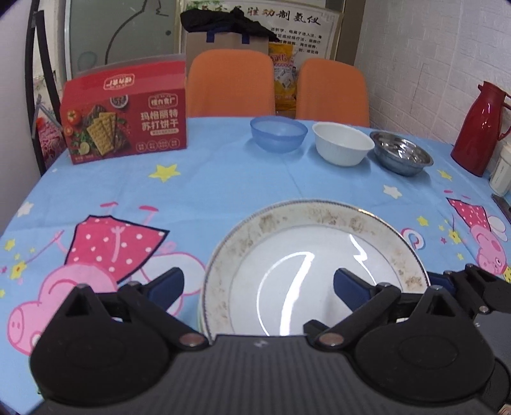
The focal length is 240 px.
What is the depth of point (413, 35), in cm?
69.2
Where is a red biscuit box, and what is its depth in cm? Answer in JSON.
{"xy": [119, 111], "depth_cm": 30.4}
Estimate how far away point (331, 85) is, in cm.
91.4
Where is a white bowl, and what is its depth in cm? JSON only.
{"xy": [352, 150], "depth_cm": 35.0}
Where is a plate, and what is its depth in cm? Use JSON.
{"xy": [268, 280], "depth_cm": 17.2}
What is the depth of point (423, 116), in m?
0.784
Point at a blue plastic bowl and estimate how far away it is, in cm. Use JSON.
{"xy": [277, 127], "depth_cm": 43.9}
